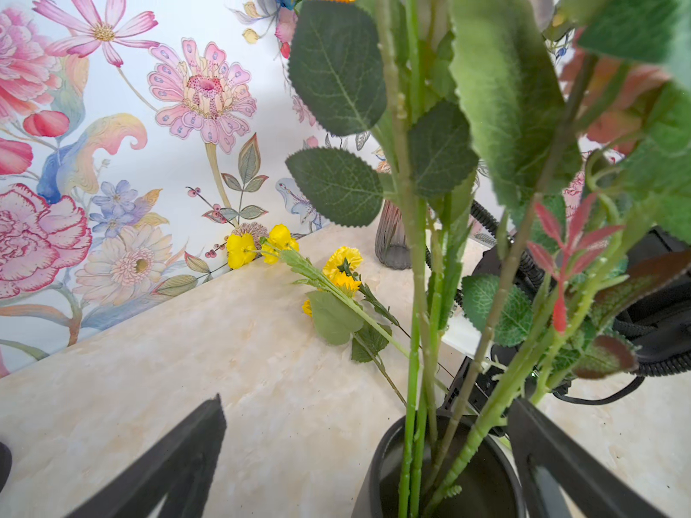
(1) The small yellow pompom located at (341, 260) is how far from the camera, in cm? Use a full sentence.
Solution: The z-distance from the camera to the small yellow pompom located at (341, 260) is 53.9 cm.
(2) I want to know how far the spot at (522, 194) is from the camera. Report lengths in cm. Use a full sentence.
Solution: The range from the camera to the spot at (522, 194) is 8.9 cm.
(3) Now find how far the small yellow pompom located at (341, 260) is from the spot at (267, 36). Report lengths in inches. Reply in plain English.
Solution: Straight-line distance, the spot at (267, 36) to the small yellow pompom located at (341, 260): 14.4 in.
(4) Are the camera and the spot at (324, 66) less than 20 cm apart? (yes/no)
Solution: yes
